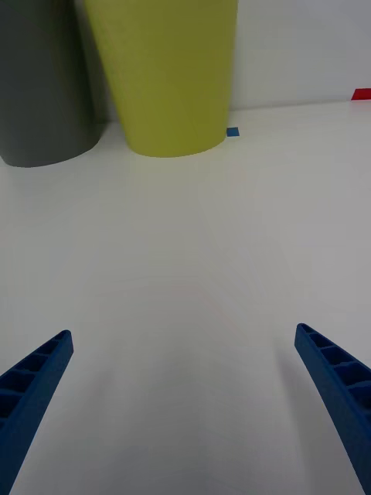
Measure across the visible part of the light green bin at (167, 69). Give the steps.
Actual size: about 16.5 cm
Edge pixels: (107, 78), (231, 78)
Apparent size = 231 - 107 = 124 px
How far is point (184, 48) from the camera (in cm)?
33.6
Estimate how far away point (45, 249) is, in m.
0.289
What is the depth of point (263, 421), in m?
0.159
